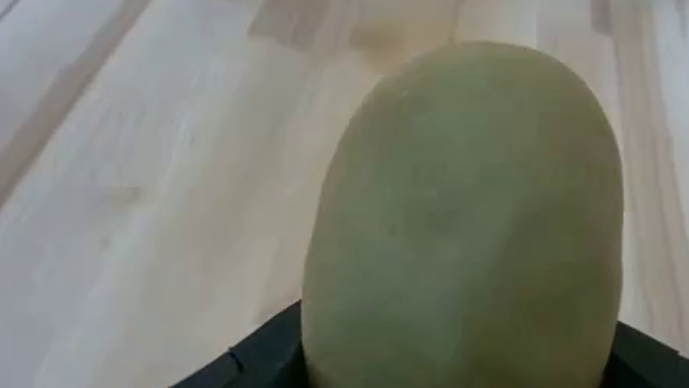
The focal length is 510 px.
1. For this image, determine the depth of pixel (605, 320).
66mm
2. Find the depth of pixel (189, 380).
67mm
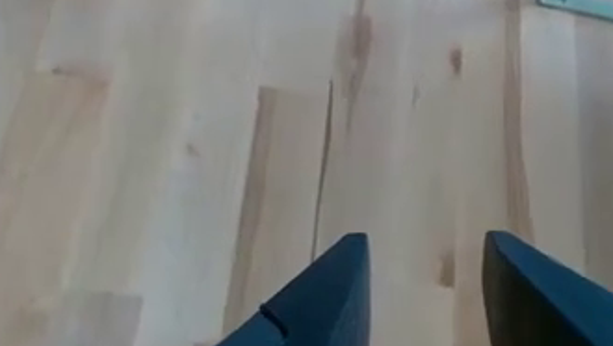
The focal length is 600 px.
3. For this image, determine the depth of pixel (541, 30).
420mm
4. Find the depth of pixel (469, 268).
360mm
